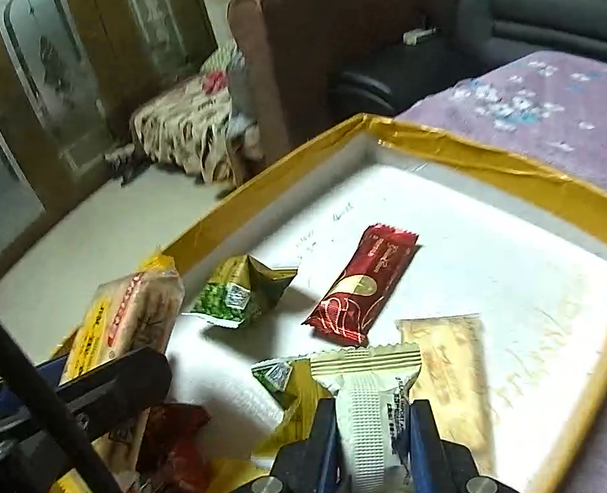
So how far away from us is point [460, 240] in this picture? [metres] 0.235 m
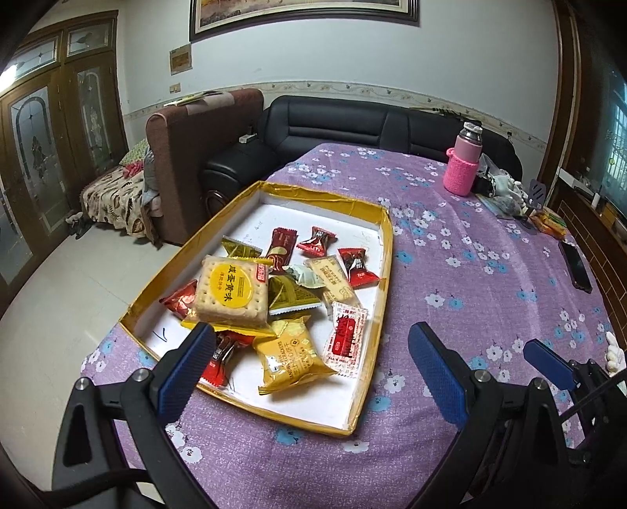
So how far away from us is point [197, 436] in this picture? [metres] 0.141 m
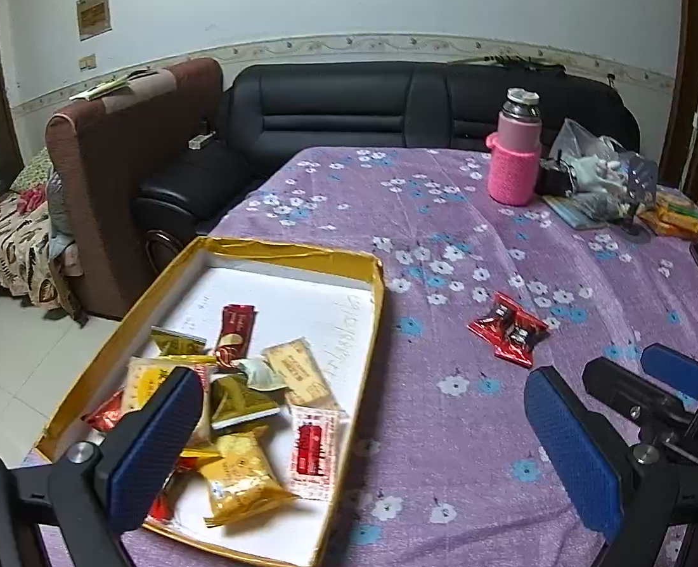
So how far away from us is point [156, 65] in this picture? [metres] 1.714 m
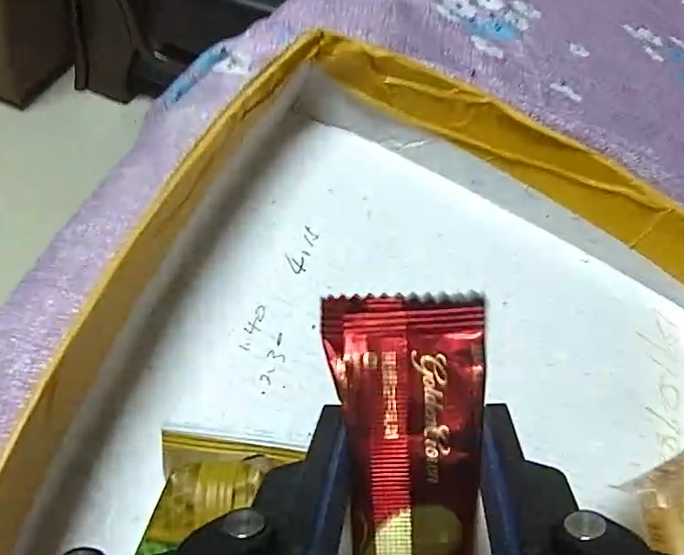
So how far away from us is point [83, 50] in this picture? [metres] 1.121 m
